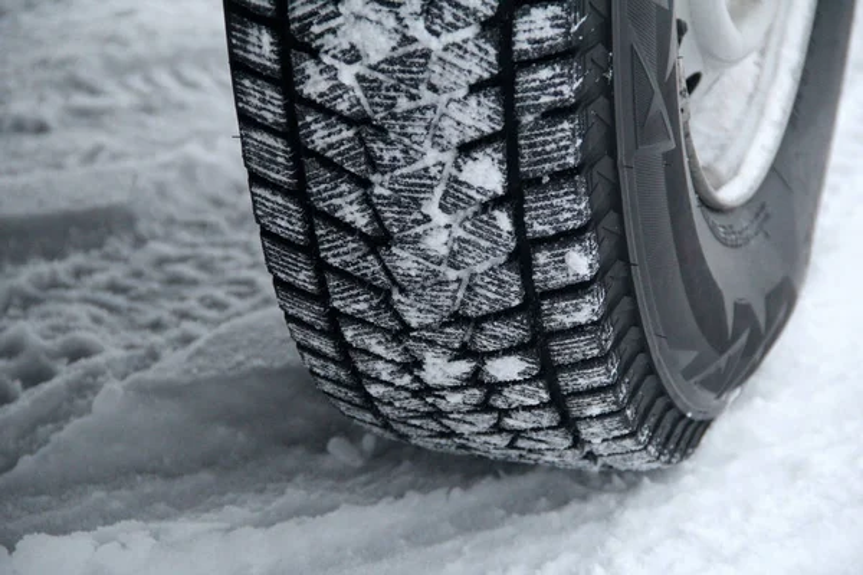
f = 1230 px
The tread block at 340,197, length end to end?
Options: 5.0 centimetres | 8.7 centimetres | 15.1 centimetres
5.0 centimetres

